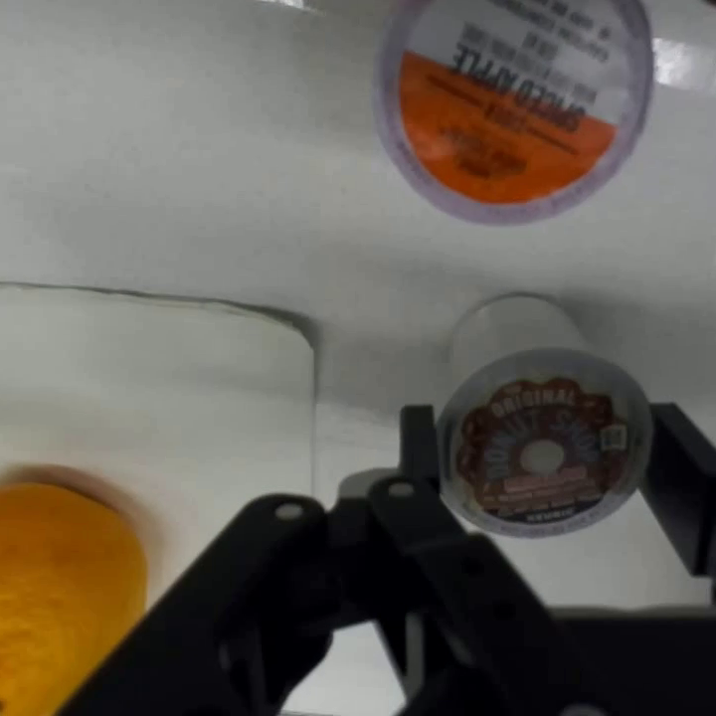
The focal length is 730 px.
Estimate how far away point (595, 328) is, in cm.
20.2
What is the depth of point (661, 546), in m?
0.24
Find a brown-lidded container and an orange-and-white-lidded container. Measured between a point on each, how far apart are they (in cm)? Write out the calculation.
Brown-lidded container: pixel (543, 452), depth ≈ 15.7 cm
Orange-and-white-lidded container: pixel (510, 109), depth ≈ 13.0 cm
Offset in the image plane ≈ 6.6 cm
Depth offset = 15.7 − 13.0 = 2.7 cm
Total distance = √(offset in the image plane² + depth offset²) = √(6.6² + 2.7²) = 7.1 cm
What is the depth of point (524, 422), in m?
0.15
